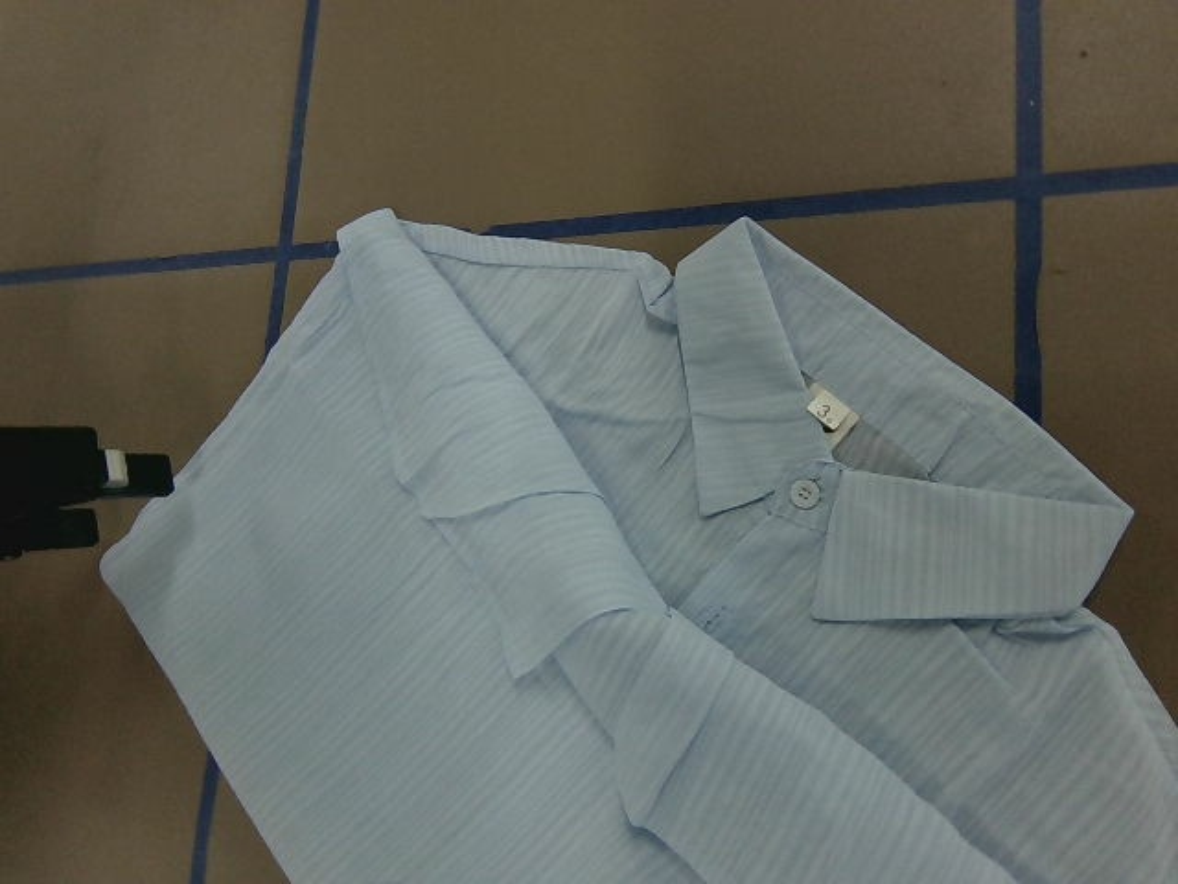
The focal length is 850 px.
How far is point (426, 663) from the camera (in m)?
0.42
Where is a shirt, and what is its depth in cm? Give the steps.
Location: (525, 590)
Opposite edges: (116, 546), (1114, 546)
Apparent size = 1114 - 116 = 998 px
Physical size ≈ 50.5 cm
Depth = focal length * physical size / apparent size = 850 * 50.5 / 998 = 43.0 cm
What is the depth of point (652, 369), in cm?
40.1
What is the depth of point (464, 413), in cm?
42.9
